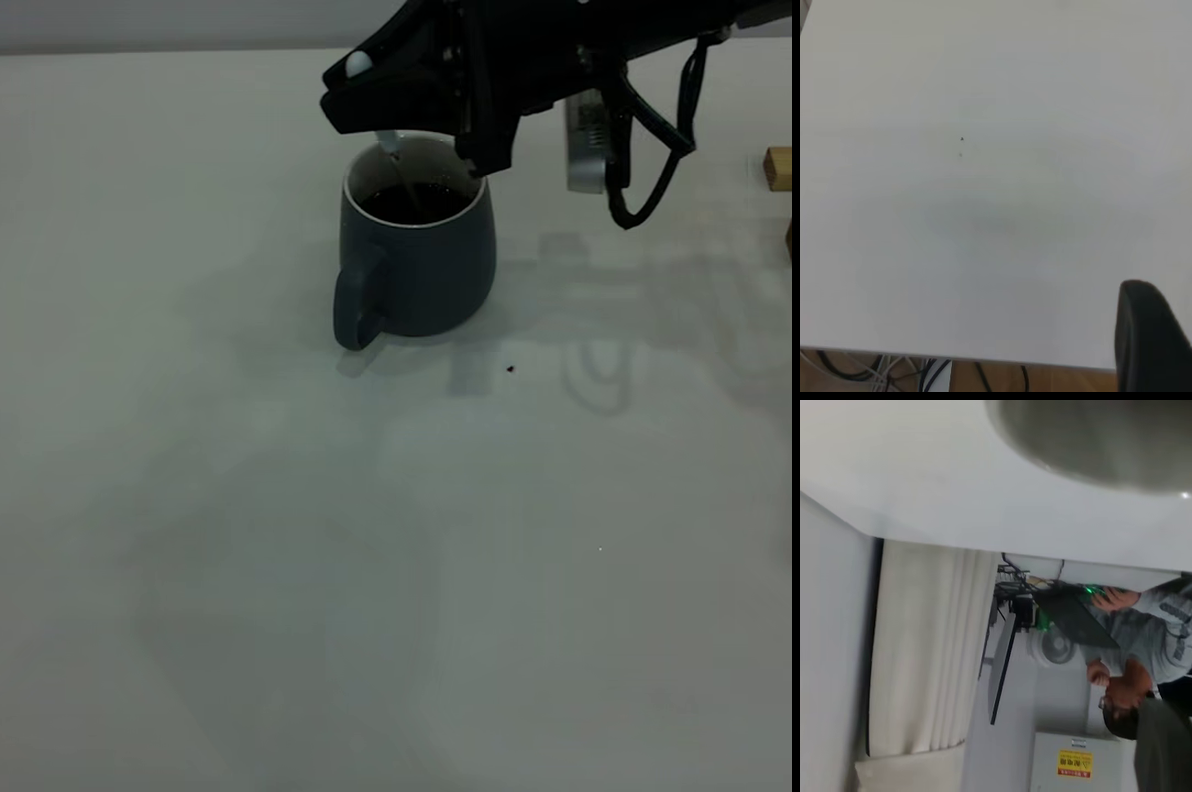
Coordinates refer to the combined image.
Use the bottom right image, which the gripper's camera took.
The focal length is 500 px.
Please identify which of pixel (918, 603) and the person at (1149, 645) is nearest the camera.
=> Pixel (918, 603) is closest.
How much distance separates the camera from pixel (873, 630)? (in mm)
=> It's roughly 859 mm from the lens.
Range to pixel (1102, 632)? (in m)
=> Looks like 1.780 m.
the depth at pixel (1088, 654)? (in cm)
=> Depth: 224.2 cm.
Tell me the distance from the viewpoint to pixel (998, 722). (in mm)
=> Depth: 3445 mm.
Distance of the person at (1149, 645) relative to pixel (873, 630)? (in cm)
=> It comes to 152.9 cm.
